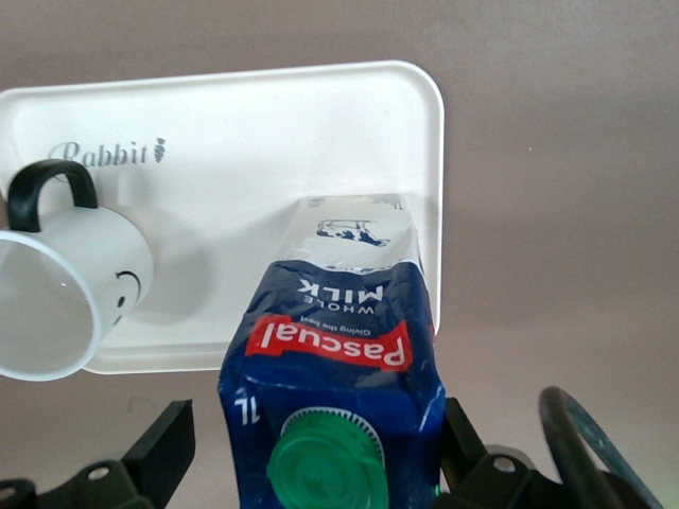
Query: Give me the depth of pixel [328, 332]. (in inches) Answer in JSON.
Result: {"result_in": 5.5}
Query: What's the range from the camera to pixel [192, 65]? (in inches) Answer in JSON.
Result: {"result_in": 10.5}
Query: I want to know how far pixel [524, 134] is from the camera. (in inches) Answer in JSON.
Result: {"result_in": 11.1}
